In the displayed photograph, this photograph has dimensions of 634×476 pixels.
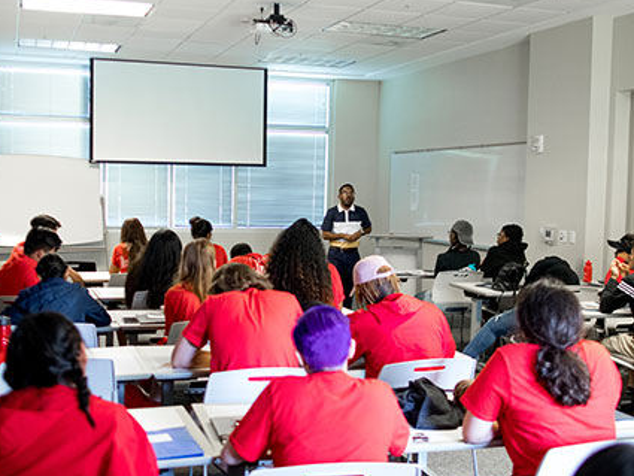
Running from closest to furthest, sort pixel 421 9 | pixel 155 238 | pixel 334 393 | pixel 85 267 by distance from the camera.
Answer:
pixel 334 393 < pixel 155 238 < pixel 421 9 < pixel 85 267

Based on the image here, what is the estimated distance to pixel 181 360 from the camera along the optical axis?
3509 millimetres

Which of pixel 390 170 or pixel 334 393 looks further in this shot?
pixel 390 170

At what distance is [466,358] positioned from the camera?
11.8 feet

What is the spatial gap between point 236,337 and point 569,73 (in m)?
5.21

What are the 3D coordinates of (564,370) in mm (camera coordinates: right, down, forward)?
(757, 407, 2457)

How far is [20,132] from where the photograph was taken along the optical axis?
33.1 ft

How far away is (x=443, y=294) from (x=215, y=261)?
3.67 meters

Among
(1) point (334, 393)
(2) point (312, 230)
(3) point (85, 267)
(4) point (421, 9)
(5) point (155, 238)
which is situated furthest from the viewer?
(3) point (85, 267)

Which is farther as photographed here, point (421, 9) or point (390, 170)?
point (390, 170)

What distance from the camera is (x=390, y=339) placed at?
11.9ft

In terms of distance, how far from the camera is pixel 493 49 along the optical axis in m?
8.89

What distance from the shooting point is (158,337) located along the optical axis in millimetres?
5897

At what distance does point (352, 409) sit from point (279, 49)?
752 centimetres

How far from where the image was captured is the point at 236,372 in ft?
10.2

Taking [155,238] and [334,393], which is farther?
[155,238]

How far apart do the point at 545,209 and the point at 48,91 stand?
639 cm

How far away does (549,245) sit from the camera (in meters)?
7.78

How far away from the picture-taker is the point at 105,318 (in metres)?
4.54

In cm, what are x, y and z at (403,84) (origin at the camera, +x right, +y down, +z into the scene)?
(118, -210, 1087)

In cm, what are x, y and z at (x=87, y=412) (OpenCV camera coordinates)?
(-57, 43, 194)

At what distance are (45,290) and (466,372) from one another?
2193 mm

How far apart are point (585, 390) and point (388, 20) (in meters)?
5.72
